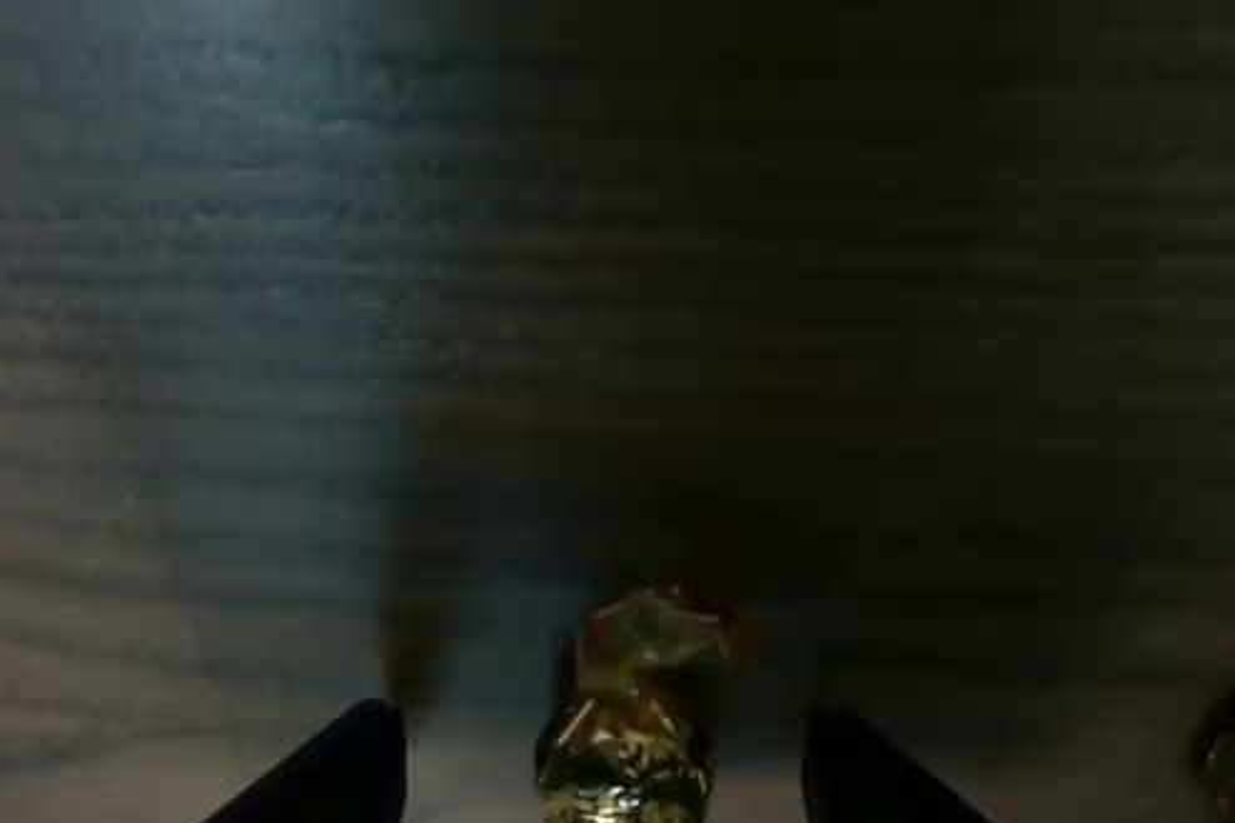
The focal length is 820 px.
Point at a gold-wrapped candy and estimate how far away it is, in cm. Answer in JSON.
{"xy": [627, 759], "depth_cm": 8.6}
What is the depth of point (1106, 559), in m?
0.086
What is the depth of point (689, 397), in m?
0.078
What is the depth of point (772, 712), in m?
0.098
